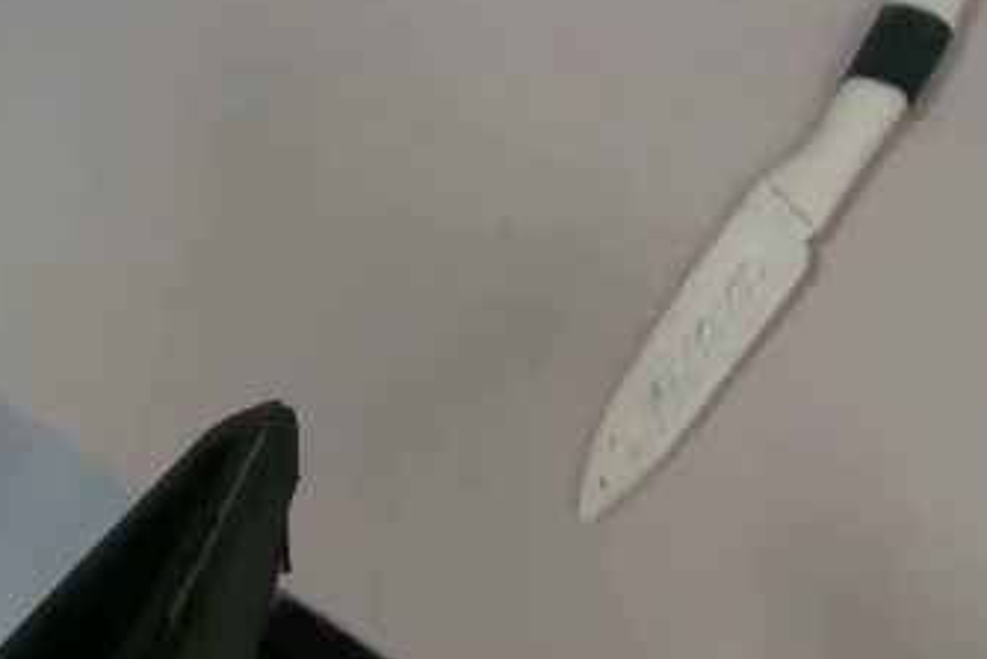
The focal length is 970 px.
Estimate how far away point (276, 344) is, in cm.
30.2
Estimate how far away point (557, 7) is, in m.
0.309
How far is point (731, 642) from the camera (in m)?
0.277
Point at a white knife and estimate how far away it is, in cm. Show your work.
Location: (749, 273)
Edge pixels: (741, 204), (808, 253)
Apparent span = √((808 − 741)² + (253 − 204)²) = 83 px
Actual span ≈ 2.5 cm
Distance from the camera = focal length × actual span / apparent span = 970 × 2.5 / 83 = 29.2 cm
